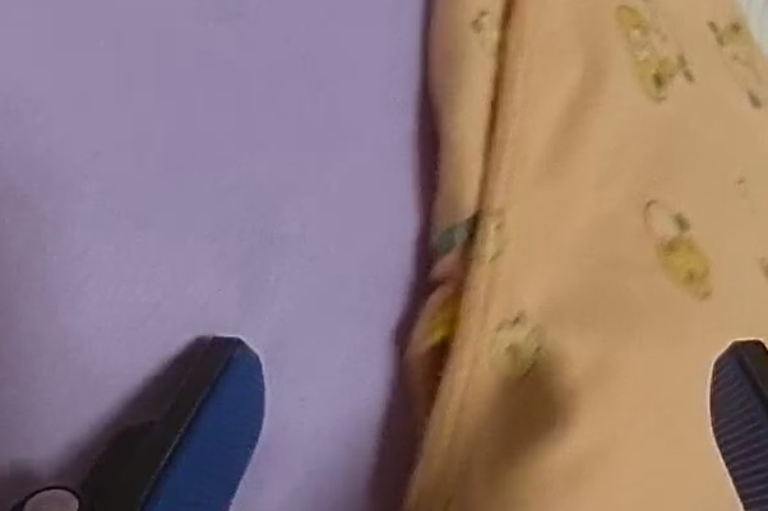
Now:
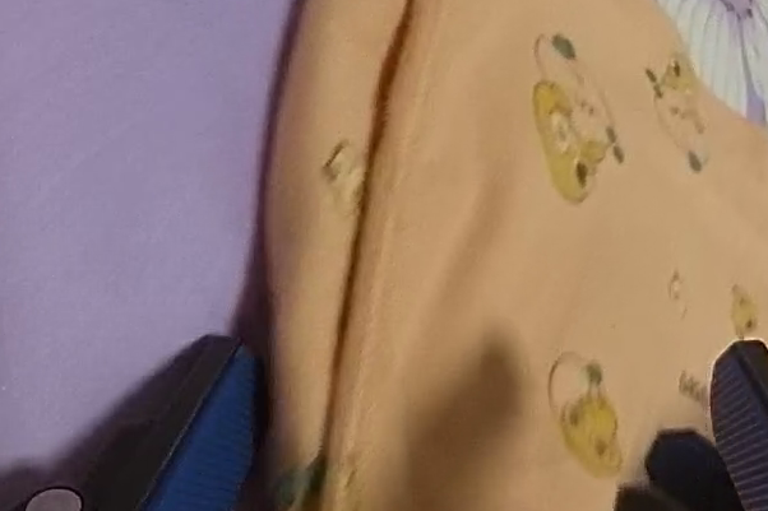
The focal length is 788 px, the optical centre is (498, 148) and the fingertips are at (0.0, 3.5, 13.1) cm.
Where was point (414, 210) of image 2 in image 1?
[537, 67]
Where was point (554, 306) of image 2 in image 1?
[644, 164]
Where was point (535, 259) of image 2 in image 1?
[627, 128]
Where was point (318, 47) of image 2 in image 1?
out of view
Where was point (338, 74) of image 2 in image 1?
out of view
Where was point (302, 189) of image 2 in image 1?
[458, 34]
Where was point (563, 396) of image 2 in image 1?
[658, 229]
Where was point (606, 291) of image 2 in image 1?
[685, 169]
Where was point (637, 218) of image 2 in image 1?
[706, 126]
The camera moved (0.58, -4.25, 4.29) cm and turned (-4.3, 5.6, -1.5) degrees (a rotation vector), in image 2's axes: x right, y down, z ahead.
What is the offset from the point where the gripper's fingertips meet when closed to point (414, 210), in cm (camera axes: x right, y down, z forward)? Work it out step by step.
In image 1: (537, 67)
Lens distortion: small
With the camera's turn undone = (537, 67) rotated by (4.3, -5.6, 1.5) degrees = (463, 7)
Shift in y = 7 - 210 = -203 px
Pixels from centre = 7 - 148 = -141 px
Depth = (focal length * move down - pixels from centre * move ahead) / shift = (788 * (-4.25) - (-141) * 4.29) / (-203) = (-3349 - (-604.89)) / (-203) = -2744.11 / (-203) = 13.5 cm
Right of the camera = (x - centre x) * depth / focal length = (414 - 498) * 13.5 / 788 = -1.4 cm
Down from the camera = (y - centre y) * depth / focal length = (210 - 148) * 13.5 / 788 = 1.1 cm
From the fingertips = (right, down, depth) - fingertips = (-1.4, 1.1, 13.5) - (0.0, 3.5, 13.1) = (-1.4, -2.4, 0.4) cm
Would the fingertips close on that exact spot? no
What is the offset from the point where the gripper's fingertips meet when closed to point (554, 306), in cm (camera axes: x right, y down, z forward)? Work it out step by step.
In image 1: (644, 164)
Lens distortion: small
With the camera's turn undone = (644, 164) rotated by (4.3, -5.6, 1.5) degrees = (566, 108)
Shift in y = 108 - 306 = -198 px
Pixels from centre = 108 - 148 = -40 px
Depth = (focal length * move down - pixels from centre * move ahead) / shift = (788 * (-4.25) - (-40) * 4.29) / (-198) = (-3349 - (-171.6)) / (-198) = -3177.4 / (-198) = 16.0 cm
Right of the camera = (x - centre x) * depth / focal length = (554 - 498) * 16.0 / 788 = 1.1 cm
Down from the camera = (y - centre y) * depth / focal length = (306 - 148) * 16.0 / 788 = 3.2 cm
From the fingertips = (right, down, depth) - fingertips = (1.1, 3.2, 16.0) - (0.0, 3.5, 13.1) = (1.1, -0.3, 2.9) cm
Would the fingertips close on that exact spot? no
